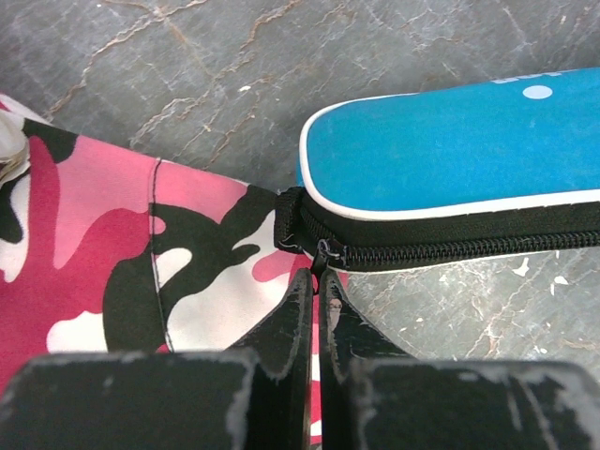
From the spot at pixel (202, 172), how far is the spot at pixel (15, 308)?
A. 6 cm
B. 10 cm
B

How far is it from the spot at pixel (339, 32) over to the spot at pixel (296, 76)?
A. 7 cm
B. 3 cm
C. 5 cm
B

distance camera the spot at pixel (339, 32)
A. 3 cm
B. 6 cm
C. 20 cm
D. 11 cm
C

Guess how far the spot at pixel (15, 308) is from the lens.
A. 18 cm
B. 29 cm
A

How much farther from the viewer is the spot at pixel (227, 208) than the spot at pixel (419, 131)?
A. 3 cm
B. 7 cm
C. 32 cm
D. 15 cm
A

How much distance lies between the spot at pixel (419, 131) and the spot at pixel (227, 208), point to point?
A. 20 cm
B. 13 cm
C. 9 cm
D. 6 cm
C

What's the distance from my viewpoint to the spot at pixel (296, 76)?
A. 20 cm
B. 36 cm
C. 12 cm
A

